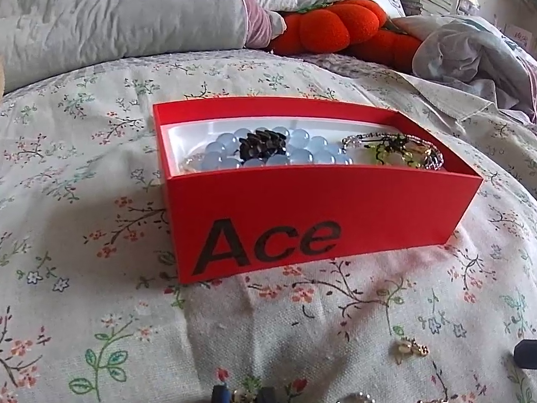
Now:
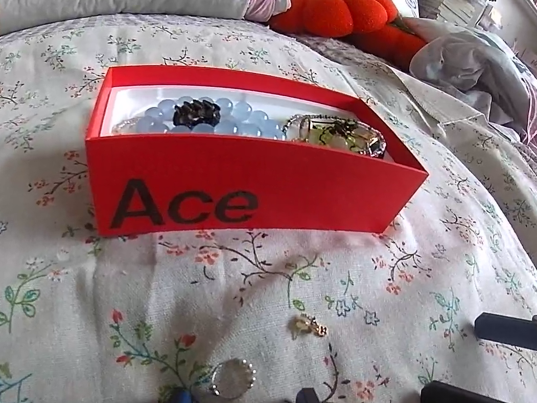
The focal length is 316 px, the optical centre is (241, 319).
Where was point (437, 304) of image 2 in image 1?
[507, 306]
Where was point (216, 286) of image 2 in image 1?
[318, 324]
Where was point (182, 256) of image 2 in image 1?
[278, 298]
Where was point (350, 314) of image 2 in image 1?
[442, 330]
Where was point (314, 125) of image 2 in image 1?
[366, 144]
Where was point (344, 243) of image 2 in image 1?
[419, 260]
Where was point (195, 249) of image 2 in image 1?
[288, 288]
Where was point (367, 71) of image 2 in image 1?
[377, 81]
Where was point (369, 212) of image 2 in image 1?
[433, 225]
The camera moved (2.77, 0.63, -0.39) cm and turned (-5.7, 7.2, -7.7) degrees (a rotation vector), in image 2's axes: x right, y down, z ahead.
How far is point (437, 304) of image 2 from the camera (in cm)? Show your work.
In image 1: (507, 306)
Lens distortion: too large to triangulate
Estimated depth ≈ 16.9 cm
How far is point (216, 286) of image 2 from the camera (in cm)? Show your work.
In image 1: (318, 324)
Lens distortion: small
Corrected for the turn = (318, 324) rotated by (5.7, -7.2, 7.7) degrees = (278, 300)
Parallax in x = 278 − 216 = 62 px
Pixels from centre = 278 − 241 = 37 px
Depth = (focal length × move right − pixels from centre × move ahead) ÷ parallax = (316 × 2.77 − 37 × (-0.39)) ÷ 62 = (875.32 − (-14.43)) ÷ 62 = 889.75 ÷ 62 = 14.4 cm
